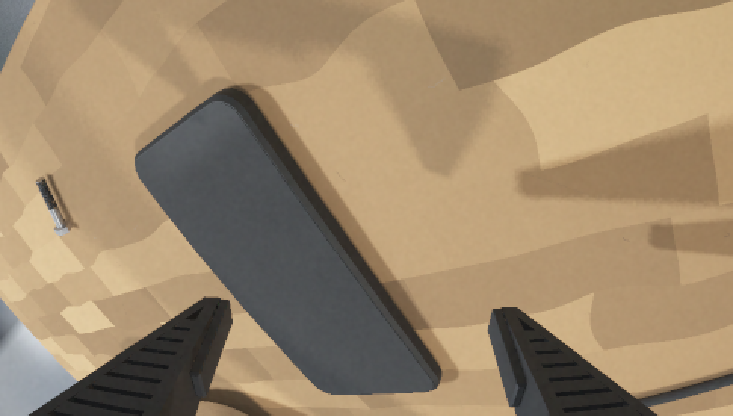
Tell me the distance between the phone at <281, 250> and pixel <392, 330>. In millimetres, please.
49mm
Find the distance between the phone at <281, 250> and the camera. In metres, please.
0.165m
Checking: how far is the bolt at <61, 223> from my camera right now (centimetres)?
23.1cm
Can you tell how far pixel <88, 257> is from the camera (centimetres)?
25.3cm
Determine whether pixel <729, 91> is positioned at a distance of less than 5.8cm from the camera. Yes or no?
No
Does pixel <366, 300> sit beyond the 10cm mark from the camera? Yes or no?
Yes
